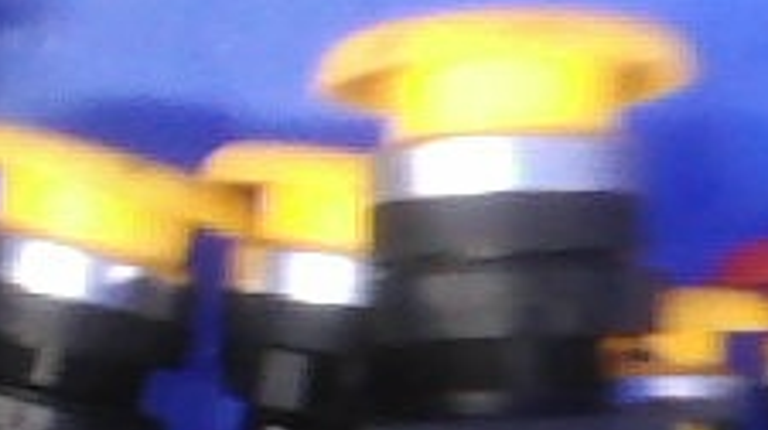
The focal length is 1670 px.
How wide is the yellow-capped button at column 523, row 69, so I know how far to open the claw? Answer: 1.2 centimetres
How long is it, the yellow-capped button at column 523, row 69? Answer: 3.8 centimetres
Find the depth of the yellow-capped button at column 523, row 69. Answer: 16.4 centimetres
